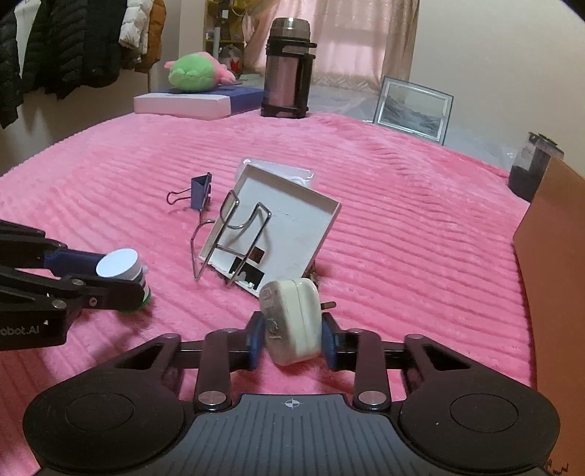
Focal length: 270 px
If you measured from the camera, would the spot at (493, 182) or the spot at (59, 211) be closer? Answer: The spot at (59, 211) is nearer the lens.
What's the range from the camera to the spot at (453, 115)? Answer: About 39.7 inches.
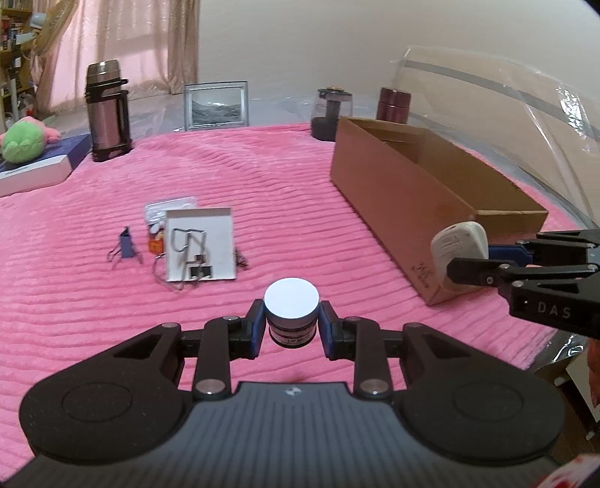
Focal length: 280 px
If you measured from the camera, would the spot at (209, 305) or the spot at (185, 94) be closer? Answer: The spot at (209, 305) is nearer the lens.
What's the range from the camera to the spot at (152, 221)? Answer: About 14.3 inches.
